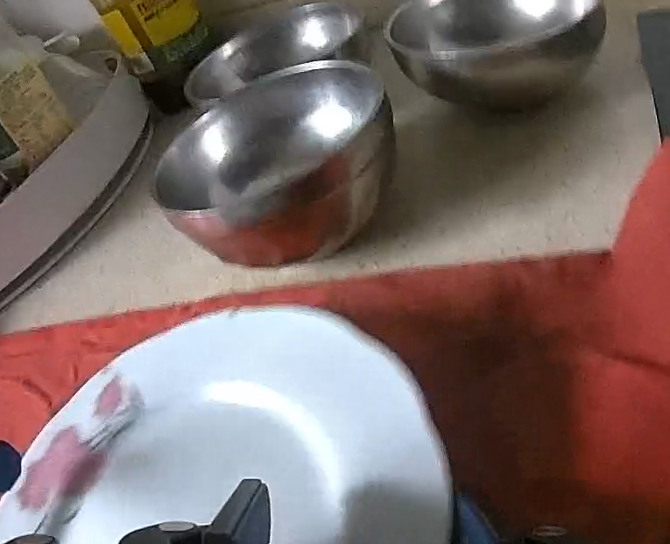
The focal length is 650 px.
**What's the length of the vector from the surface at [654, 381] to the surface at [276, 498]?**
Roughly 9.9 centimetres in a straight line.

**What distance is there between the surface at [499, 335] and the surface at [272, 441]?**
roughly 9.7 centimetres

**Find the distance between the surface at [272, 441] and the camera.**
Close to 15.9 centimetres.

